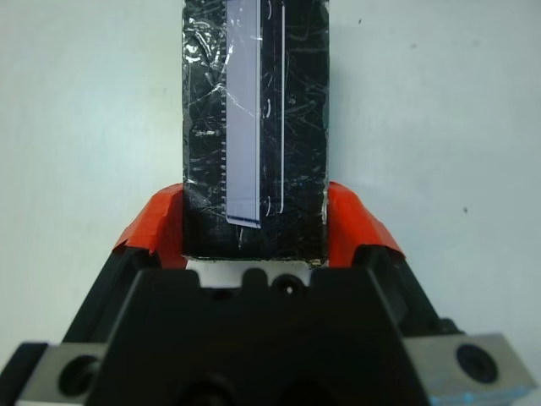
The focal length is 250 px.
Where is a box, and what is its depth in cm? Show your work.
Pixel: (256, 54)
Edge pixels: (183, 130), (326, 130)
Apparent size = 326 − 183 = 143 px
Real size ≈ 5.7 cm
Depth = focal length × real size ÷ apparent size = 250 × 5.7 ÷ 143 = 10.0 cm
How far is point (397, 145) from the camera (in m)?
0.13
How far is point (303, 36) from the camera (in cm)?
9.6
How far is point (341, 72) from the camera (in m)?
0.13
